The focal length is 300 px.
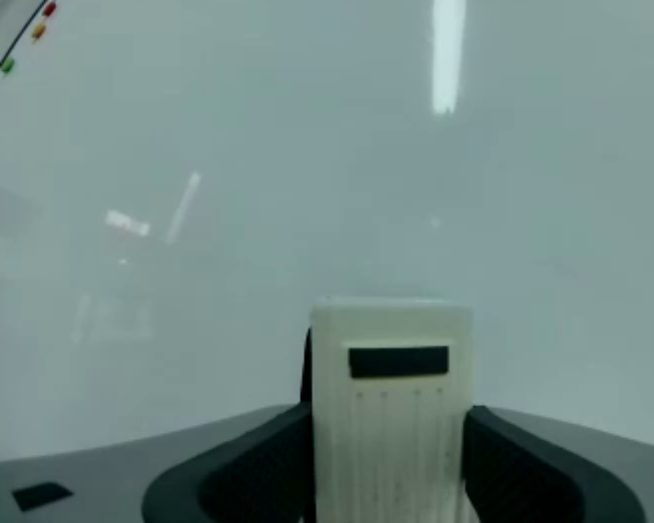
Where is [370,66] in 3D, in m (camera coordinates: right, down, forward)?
(0.019, -0.105, 0.144)

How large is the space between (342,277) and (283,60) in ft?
0.42

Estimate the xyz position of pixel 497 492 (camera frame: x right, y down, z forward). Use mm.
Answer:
(41, 62, 59)

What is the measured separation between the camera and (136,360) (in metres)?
0.15

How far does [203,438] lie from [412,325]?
0.07m

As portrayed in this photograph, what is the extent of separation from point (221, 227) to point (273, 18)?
0.458 ft

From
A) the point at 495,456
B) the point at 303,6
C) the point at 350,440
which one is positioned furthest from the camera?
the point at 303,6

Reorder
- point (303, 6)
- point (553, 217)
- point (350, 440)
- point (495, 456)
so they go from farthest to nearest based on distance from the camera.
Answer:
point (303, 6), point (553, 217), point (350, 440), point (495, 456)

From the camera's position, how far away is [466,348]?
3.48 inches

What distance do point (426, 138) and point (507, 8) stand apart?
0.384 ft

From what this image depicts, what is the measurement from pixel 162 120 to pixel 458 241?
7.27 inches

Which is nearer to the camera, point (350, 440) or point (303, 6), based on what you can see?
point (350, 440)

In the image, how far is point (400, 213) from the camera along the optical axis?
128 millimetres

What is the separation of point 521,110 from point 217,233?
0.544 feet

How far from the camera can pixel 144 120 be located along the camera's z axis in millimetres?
177

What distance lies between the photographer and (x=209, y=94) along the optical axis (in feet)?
0.54

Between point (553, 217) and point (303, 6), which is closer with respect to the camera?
point (553, 217)

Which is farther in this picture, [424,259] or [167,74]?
[167,74]

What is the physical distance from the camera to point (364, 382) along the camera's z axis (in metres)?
0.09

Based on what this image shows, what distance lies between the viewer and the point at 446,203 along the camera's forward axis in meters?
0.12

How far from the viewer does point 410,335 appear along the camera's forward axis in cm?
9.0

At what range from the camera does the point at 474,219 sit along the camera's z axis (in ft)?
0.40

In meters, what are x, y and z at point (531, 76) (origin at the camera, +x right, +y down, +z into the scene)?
(0.106, -0.103, 0.122)
